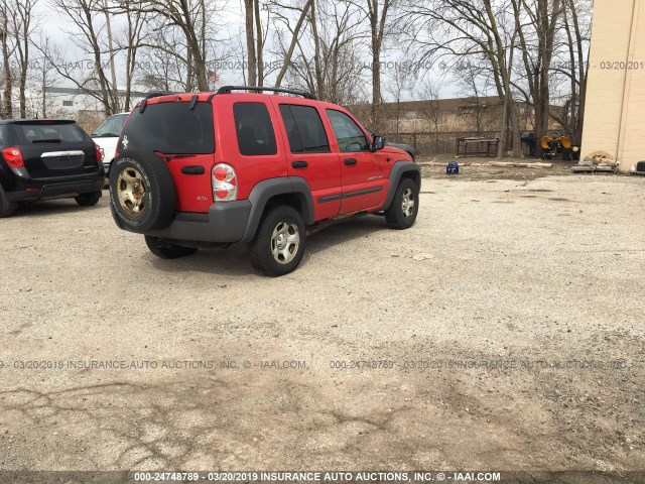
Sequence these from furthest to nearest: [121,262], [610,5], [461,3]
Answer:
[461,3]
[610,5]
[121,262]

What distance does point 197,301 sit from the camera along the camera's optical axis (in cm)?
474

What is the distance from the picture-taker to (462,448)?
257cm

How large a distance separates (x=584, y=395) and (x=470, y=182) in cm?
1203

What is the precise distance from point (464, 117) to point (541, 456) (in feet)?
104

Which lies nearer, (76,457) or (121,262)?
(76,457)

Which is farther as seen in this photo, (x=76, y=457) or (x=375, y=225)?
(x=375, y=225)

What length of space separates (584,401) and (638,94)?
1688 centimetres

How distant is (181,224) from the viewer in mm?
4934

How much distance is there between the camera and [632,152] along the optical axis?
54.2 feet

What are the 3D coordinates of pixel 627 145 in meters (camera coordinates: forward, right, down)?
(16.59, 10.11, -3.19)

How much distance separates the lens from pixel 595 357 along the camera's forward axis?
350 cm

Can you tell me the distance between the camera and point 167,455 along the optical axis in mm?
2537

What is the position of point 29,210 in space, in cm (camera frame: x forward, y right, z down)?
(1004, -587, -64)

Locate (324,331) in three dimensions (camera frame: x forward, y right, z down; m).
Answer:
(4.05, 0.01, 0.72)

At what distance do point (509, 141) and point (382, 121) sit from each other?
7.04m

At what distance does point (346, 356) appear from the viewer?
11.8ft

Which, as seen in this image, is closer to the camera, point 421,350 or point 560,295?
point 421,350

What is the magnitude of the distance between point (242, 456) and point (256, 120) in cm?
348

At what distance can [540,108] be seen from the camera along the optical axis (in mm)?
25719

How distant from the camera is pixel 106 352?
3.72 metres

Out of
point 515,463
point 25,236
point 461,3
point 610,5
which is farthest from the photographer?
point 461,3

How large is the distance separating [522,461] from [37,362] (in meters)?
3.22
